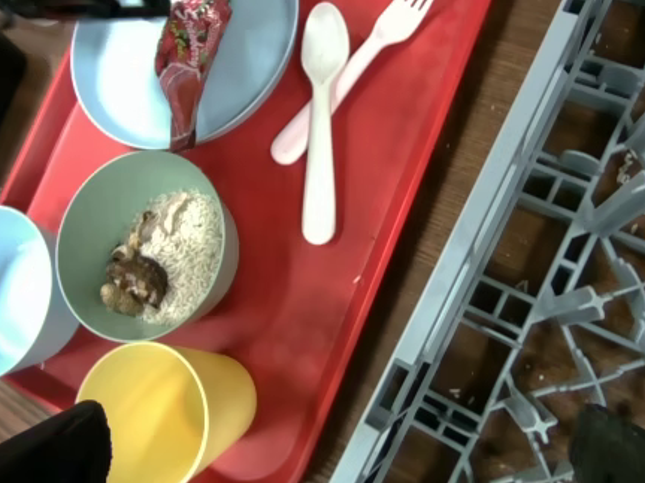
The surface at (523,200) and the surface at (387,453) are 16 cm apart.
In the real scene, the surface at (100,122) and the surface at (547,133) are separated by 31 cm, point to point.
Measured in 3D, the distance from the surface at (638,328) to the surface at (397,330) is 13 cm.
Looking through the camera, the surface at (387,453) is about 26 cm away.
The photo places the surface at (496,394) at a depth of 25 cm.
The camera sees the surface at (523,200) at a depth of 27 cm.
The depth of the surface at (100,122) is 36 cm.
Between the surface at (397,330) and the surface at (638,328), the more distant from the lens is the surface at (397,330).
